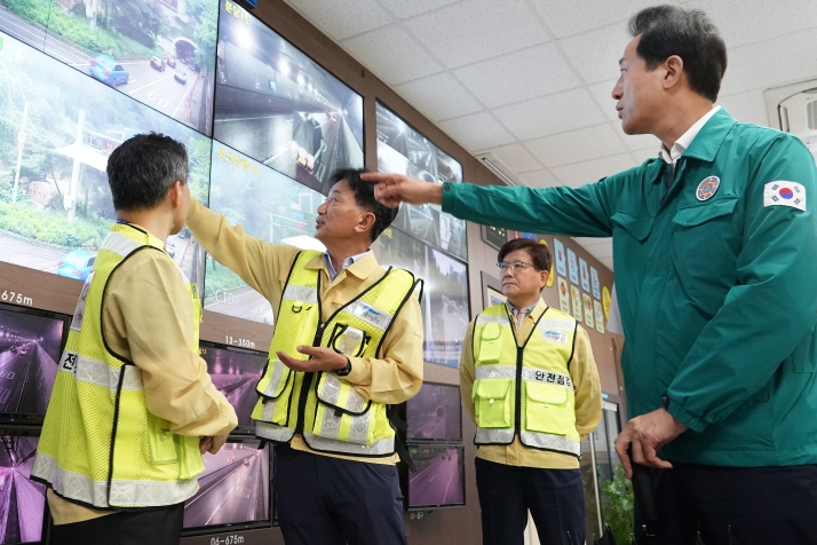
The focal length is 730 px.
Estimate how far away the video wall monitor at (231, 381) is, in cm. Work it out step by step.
Edge pixels: (236, 348), (236, 432)
Actual size ≈ 35.9 cm
Apparent size = 432 - 348 = 84 px
Depth = focal length * actual size / apparent size = 730 * 35.9 / 84 = 312.0 cm
